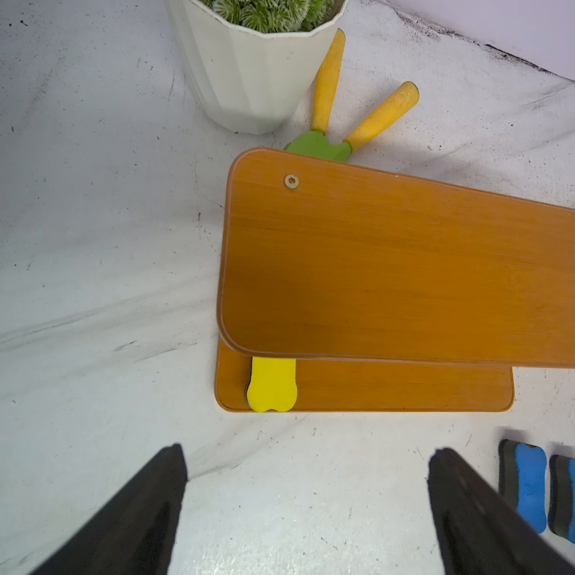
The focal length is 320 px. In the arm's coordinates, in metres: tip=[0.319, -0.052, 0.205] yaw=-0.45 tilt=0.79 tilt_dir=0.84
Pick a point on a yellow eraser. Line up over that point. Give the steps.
Yellow eraser: at (272, 384)
Going straight down, the gripper lands at: (251, 412)
Gap right in the image ≈ 0.013 m
Gap up in the image ≈ 0.022 m
Image right, in the arm's axes = (cos(yaw), sin(yaw)) = (cos(-0.45), sin(-0.45)) = (0.900, -0.435)
Image up, in the arm's axes = (-sin(yaw), cos(yaw)) = (0.435, 0.900)
Move = gap right × image right + gap up × image up = 0.013 × (0.900, -0.435) + 0.022 × (0.435, 0.900) = (0.021, 0.014) m
Goal = tip + move = (0.319, -0.052) + (0.021, 0.014) = (0.340, -0.038) m
Length of the move = √(0.021² + 0.014²) = 0.025 m
Lined up already (within 0.02 m)? 0.025 ≥ 0.02, so no
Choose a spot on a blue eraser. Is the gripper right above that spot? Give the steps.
Blue eraser: at (573, 476)
Going straight down, the gripper lands at: (251, 412)
Gap right in the image ≈ 0.317 m
Gap up in the image ≈ -0.062 m
Image right, in the arm's axes = (cos(yaw), sin(yaw)) = (cos(-0.45), sin(-0.45)) = (0.900, -0.435)
Image up, in the arm's axes = (-sin(yaw), cos(yaw)) = (0.435, 0.900)
Move = gap right × image right + gap up × image up = 0.317 × (0.900, -0.435) + (-0.062) × (0.435, 0.900) = (0.258, -0.194) m
Goal = tip + move = (0.319, -0.052) + (0.258, -0.194) = (0.577, -0.246) m
Length of the move = √(0.258² + (-0.194)²) = 0.323 m
Lined up (within 0.02 m)? 0.323 ≥ 0.02, so no
